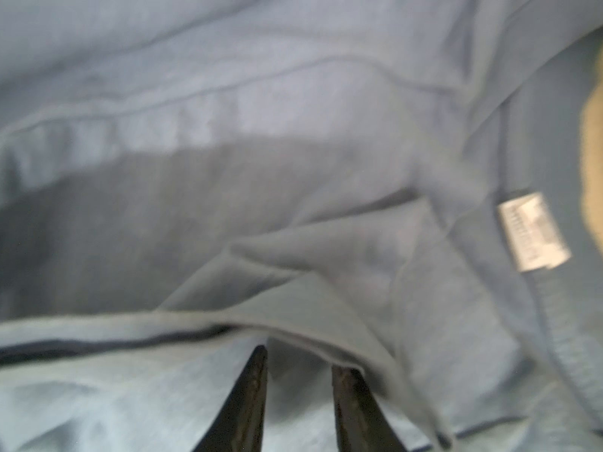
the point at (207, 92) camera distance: 115mm
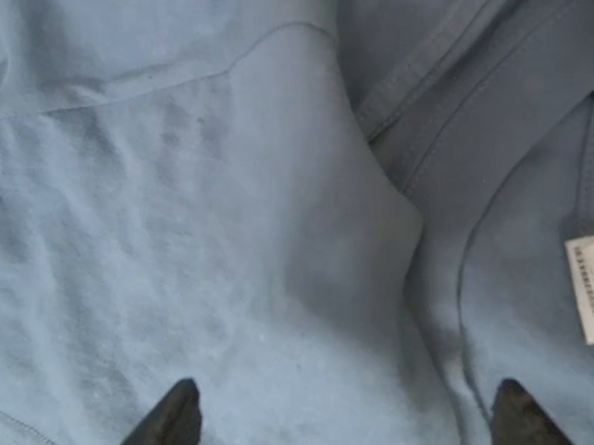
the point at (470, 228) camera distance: 131mm
